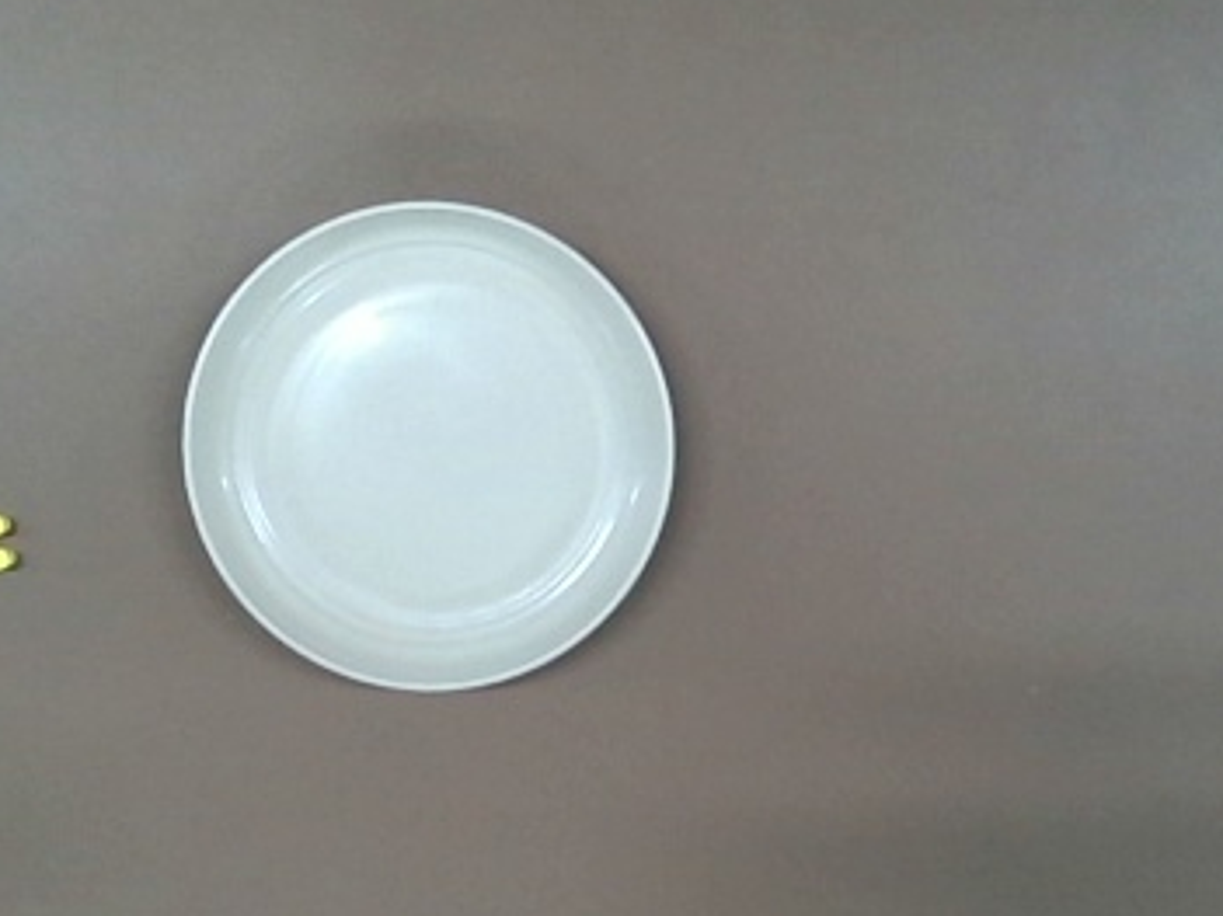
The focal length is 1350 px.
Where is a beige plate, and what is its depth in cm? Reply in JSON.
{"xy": [433, 444], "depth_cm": 56.5}
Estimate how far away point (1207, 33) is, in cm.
54.8
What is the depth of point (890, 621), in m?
0.583
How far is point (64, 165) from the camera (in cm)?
55.2
